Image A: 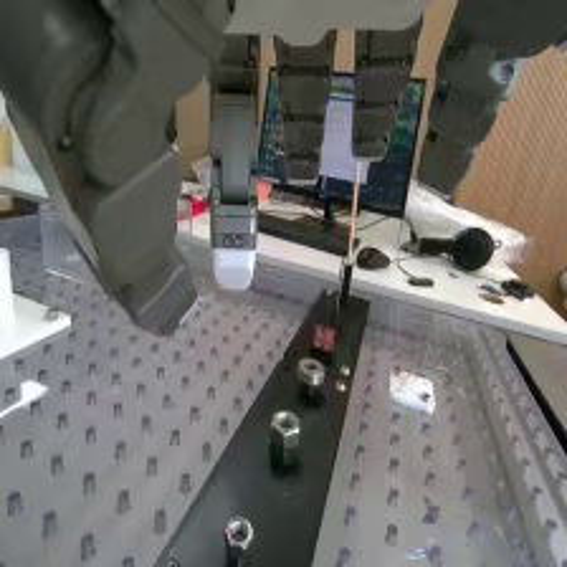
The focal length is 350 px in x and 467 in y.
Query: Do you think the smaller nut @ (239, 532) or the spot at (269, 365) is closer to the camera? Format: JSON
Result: {"answer": "smaller nut @ (239, 532)"}
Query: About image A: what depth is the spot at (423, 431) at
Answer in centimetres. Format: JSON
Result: {"answer_cm": 28.1}
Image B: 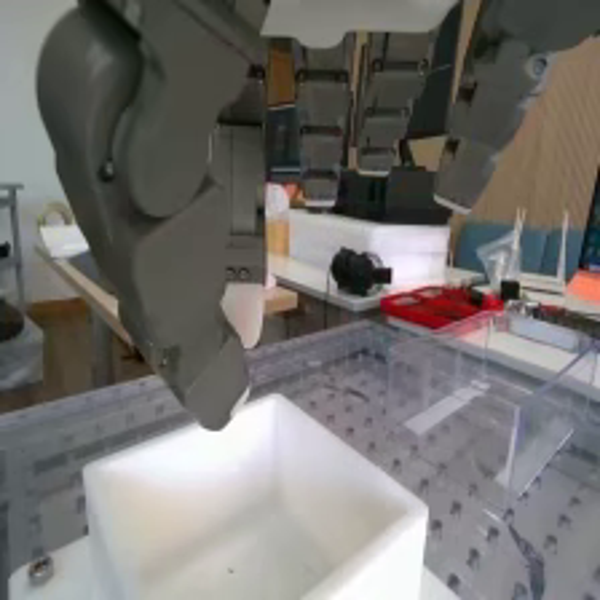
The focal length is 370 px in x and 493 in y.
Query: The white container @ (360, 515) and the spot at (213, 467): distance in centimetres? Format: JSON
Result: {"answer_cm": 7.9}
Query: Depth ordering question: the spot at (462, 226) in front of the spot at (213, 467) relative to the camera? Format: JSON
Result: {"answer": false}
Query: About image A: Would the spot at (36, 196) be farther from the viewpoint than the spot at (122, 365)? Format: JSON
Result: {"answer": true}
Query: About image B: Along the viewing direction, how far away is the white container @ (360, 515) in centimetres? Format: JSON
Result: {"answer_cm": 17.2}
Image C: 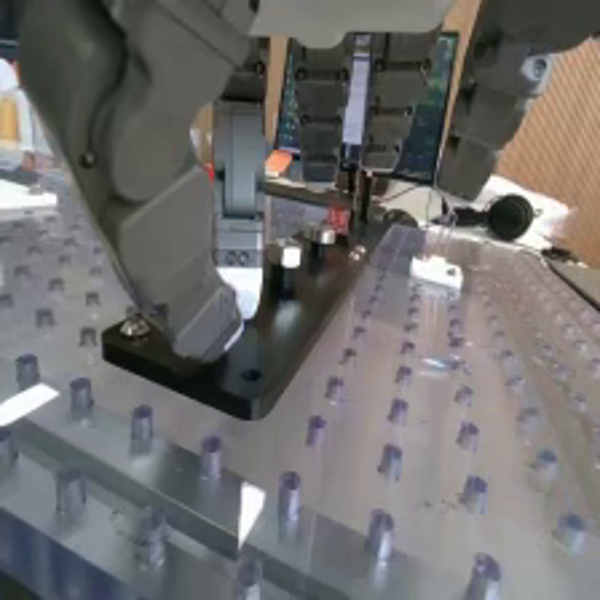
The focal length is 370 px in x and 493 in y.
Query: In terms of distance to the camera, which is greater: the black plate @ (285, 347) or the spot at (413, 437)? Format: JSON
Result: {"answer": "black plate @ (285, 347)"}
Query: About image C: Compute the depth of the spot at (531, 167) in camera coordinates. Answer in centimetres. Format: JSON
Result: {"answer_cm": 230.1}
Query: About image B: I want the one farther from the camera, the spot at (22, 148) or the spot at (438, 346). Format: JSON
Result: {"answer": "spot at (22, 148)"}
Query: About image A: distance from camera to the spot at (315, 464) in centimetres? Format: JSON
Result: {"answer_cm": 22.6}
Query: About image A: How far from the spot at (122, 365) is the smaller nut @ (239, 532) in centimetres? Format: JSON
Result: {"answer_cm": 17.9}
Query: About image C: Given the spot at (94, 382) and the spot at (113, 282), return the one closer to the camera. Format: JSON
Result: {"answer": "spot at (94, 382)"}
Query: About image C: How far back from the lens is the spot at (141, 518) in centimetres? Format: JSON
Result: {"answer_cm": 8.4}
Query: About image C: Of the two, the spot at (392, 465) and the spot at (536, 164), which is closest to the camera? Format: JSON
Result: {"answer": "spot at (392, 465)"}
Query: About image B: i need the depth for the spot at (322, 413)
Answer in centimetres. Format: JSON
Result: {"answer_cm": 34.2}
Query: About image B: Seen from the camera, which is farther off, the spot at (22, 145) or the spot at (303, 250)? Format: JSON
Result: {"answer": "spot at (22, 145)"}
